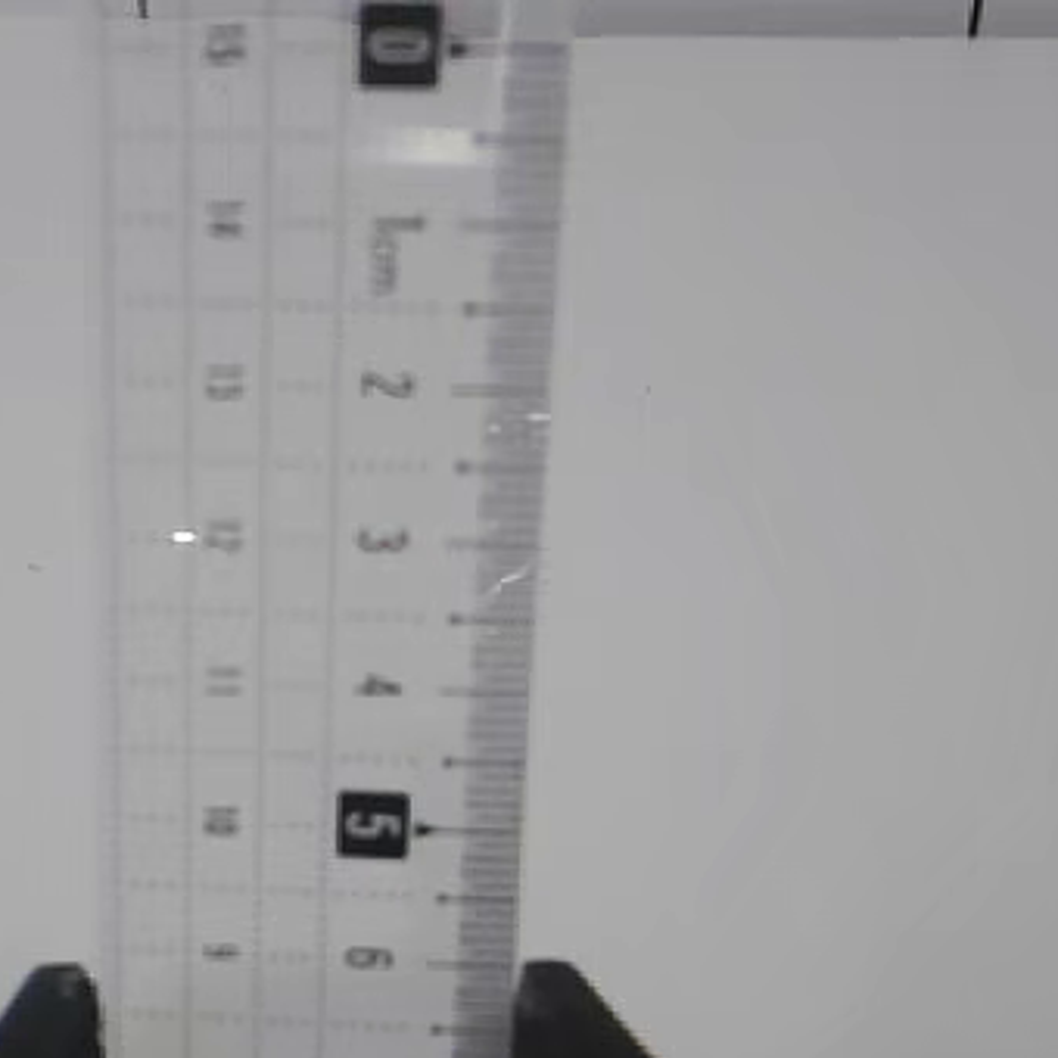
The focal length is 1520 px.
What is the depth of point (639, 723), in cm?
36.5
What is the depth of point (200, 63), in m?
0.101
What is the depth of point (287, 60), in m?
0.099
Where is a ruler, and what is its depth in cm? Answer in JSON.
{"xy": [325, 185], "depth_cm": 10.1}
